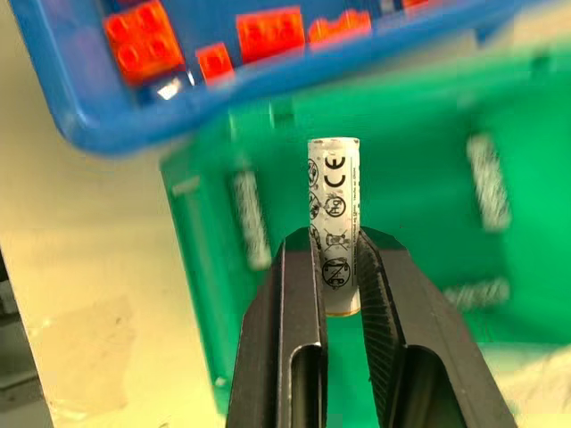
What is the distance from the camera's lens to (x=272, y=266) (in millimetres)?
78

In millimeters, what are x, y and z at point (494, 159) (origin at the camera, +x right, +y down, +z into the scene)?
(107, -27, 174)

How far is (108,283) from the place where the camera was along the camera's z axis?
177mm

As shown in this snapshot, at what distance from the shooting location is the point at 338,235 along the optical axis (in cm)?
9.3

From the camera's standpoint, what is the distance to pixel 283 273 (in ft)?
0.242

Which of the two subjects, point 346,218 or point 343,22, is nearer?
point 346,218

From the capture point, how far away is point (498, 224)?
0.179m

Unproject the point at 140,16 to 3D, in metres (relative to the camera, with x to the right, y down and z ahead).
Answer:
(-0.066, -0.093, 0.165)

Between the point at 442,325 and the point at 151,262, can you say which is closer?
the point at 442,325

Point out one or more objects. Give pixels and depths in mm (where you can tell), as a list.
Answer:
- green bin (411,160)
- battery (335,223): 93 mm

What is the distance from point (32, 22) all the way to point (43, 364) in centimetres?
15.7

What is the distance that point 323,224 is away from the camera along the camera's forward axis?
0.093 m

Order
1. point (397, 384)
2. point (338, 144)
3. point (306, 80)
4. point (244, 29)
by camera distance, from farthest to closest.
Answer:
point (244, 29)
point (306, 80)
point (338, 144)
point (397, 384)

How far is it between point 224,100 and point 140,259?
0.098m

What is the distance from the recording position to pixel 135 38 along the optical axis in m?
0.166

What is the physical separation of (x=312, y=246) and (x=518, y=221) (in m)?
0.141

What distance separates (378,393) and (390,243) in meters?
0.032

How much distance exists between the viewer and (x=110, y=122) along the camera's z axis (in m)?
0.122
